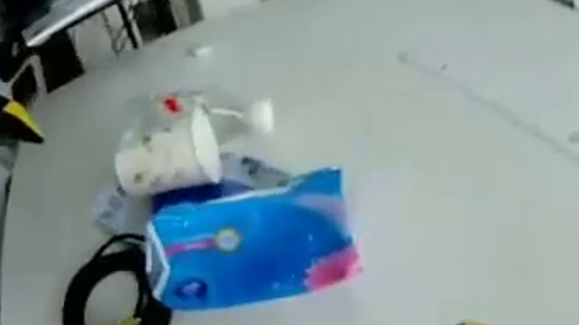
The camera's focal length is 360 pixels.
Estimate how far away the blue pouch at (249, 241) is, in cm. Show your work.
Physical span ~ 6.9 cm
Endpoints: (238, 196), (263, 300)
Span in the image = sqrt((263 - 238)**2 + (300 - 196)**2) = 107 px
Depth = focal length * physical span / span in the image = 360 * 6.9 / 107 = 23.2 cm
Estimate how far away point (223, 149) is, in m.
0.372
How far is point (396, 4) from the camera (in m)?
0.660
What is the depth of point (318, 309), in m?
0.228
